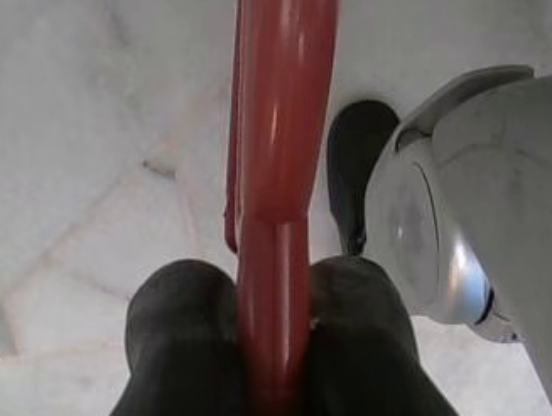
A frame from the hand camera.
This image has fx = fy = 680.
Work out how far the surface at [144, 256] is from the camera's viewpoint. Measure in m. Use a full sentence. The estimated depth of the surface at [144, 256] from the camera is 0.615 m.
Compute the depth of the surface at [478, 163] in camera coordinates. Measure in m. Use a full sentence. The distance between the lens and the surface at [478, 163] is 0.221 m.
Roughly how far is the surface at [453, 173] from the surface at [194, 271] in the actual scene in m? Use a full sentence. The direct distance between the surface at [453, 173] and the surface at [194, 271] works out to 0.169 m.
